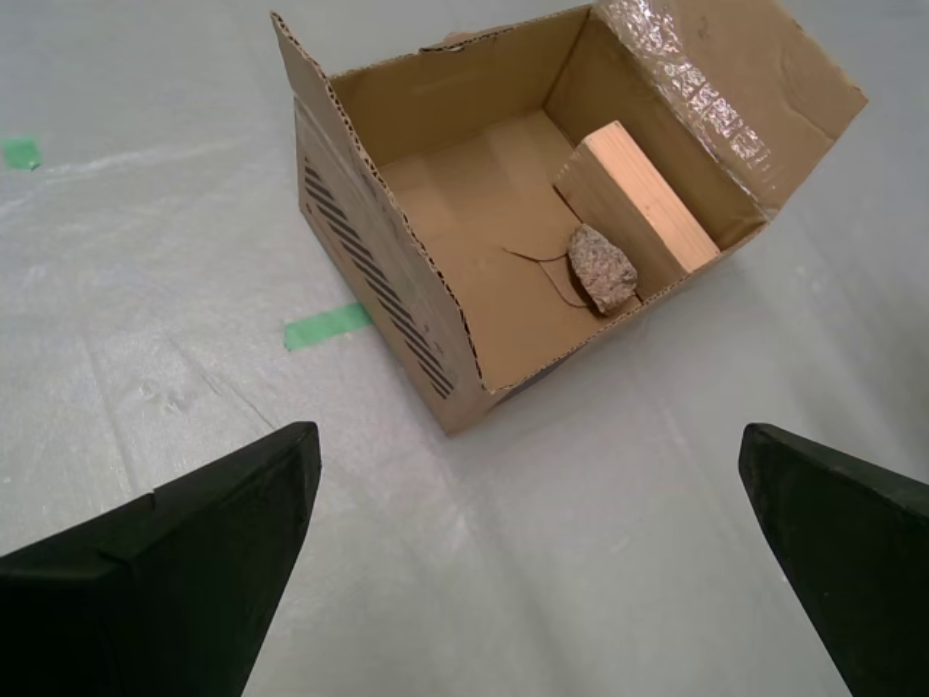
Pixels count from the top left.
<question>Between the wooden block at <614, 189> and the rock, which is tinier in actual size?</question>
<answer>The rock.</answer>
<question>To place the rock at the horizontal centre of the image, should we move it left or right?</question>
<answer>Left.</answer>
<question>What 3D move in camera directions (left/right, up/down, forward/back) takes the rock at <604, 269> to the position of the wooden block at <614, 189>? Roughly is fine.</question>
<answer>Right 0 cm / up 6 cm / back 1 cm.</answer>
